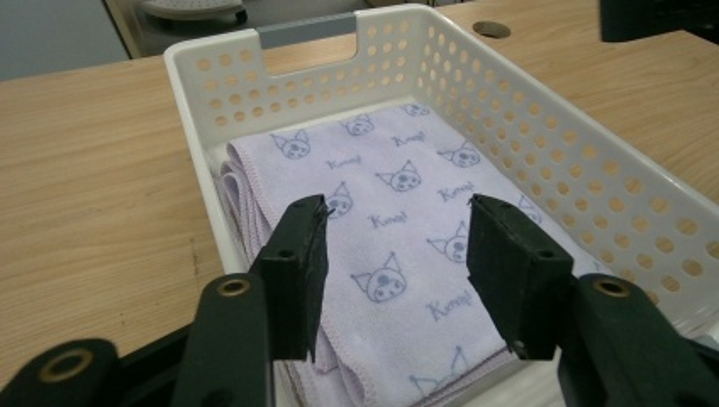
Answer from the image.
I want to know how far the spot at pixel (680, 285) is from the camera.
(A) 35.5cm (B) 18.5cm
B
I want to know how far the spot at pixel (568, 150) is from the camera.
(A) 11.5cm (B) 22.3cm
B
I want to know how far the spot at pixel (565, 312) is from the camera.
(A) 7.2cm (B) 13.7cm
A
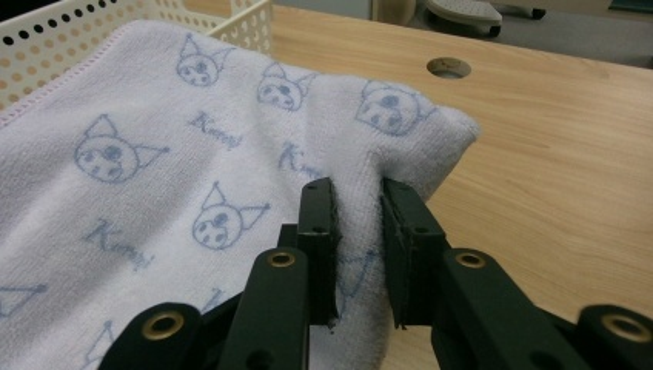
I want to know how far the spot at pixel (354, 242) is from the camera.
(A) 17.8cm (B) 77.8cm (C) 8.5cm (D) 37.3cm
C
I want to know how far the spot at pixel (569, 133) is from the camera.
(A) 29.7cm (B) 15.5cm
A
I want to know how far the spot at pixel (636, 124) is from the camera.
(A) 7.6cm (B) 15.1cm (C) 30.0cm (D) 3.8cm
C
